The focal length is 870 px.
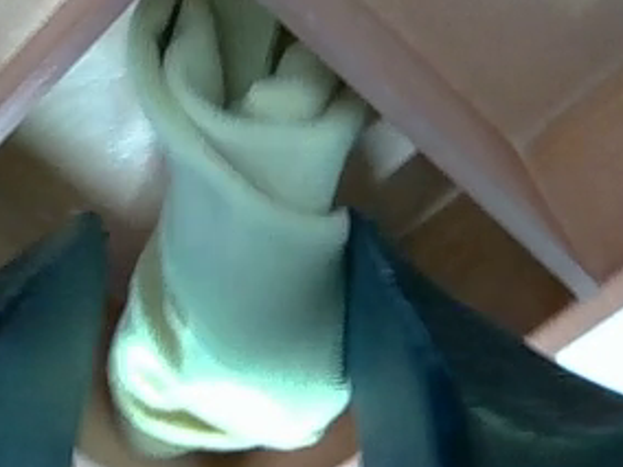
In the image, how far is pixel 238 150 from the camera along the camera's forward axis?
12.8 cm

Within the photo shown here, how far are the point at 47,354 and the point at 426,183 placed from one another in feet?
0.302

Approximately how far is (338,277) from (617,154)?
0.054 m

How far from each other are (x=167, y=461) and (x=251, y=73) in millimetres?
77

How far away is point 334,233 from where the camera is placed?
5.30 inches

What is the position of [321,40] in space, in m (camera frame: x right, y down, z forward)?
(0.001, -0.025, 0.111)

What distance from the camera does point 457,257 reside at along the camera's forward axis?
16.9 cm

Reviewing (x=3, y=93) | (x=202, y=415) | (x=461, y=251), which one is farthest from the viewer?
(x=461, y=251)

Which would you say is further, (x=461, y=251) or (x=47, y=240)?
(x=461, y=251)

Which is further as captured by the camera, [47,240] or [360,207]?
[360,207]

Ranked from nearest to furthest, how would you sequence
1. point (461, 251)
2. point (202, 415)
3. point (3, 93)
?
point (3, 93)
point (202, 415)
point (461, 251)

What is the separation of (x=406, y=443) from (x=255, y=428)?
0.204 ft

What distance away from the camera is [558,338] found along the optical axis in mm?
142

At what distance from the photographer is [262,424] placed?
0.147 m

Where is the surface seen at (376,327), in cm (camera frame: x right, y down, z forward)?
(0.8, 1.2, 11.1)

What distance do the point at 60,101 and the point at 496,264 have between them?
0.087 m

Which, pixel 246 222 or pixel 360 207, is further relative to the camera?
pixel 360 207

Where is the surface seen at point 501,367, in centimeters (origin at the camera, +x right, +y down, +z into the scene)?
(1.8, 1.3, 8.8)

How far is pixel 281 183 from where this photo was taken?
0.130m

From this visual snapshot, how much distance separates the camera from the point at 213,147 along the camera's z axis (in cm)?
12.8

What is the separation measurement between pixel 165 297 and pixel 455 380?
67 millimetres

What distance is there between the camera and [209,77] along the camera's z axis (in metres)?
0.131

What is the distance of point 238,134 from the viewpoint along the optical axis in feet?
0.416
